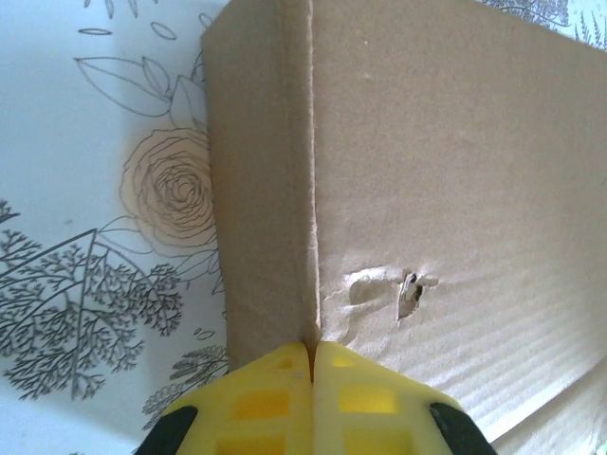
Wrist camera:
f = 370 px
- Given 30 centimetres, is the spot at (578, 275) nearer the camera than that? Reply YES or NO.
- YES
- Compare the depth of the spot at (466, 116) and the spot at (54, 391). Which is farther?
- the spot at (466, 116)
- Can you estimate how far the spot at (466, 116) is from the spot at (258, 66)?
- 7.1 centimetres
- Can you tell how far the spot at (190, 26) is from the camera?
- 11.5 centimetres
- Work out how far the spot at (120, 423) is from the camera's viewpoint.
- 11.1 centimetres
